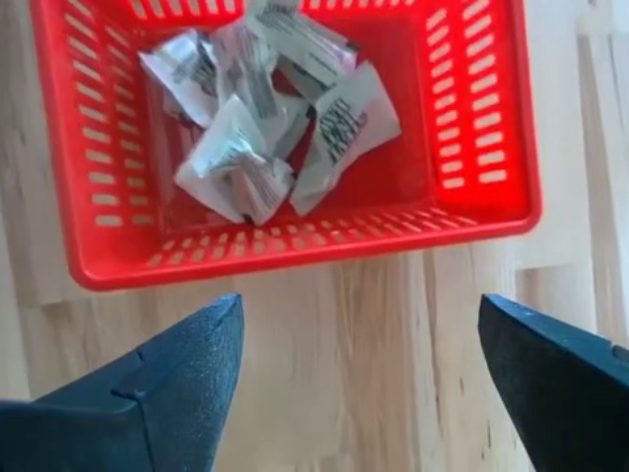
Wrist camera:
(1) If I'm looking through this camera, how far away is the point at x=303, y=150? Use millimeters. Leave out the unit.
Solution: 185
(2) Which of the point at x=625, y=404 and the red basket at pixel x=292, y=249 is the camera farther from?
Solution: red basket at pixel x=292, y=249
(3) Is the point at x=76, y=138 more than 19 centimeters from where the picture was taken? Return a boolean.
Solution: false
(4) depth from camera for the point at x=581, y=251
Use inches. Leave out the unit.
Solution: 8.2
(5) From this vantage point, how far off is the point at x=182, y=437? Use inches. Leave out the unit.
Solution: 2.8
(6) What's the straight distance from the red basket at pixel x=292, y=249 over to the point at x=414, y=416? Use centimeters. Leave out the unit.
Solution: 11.6
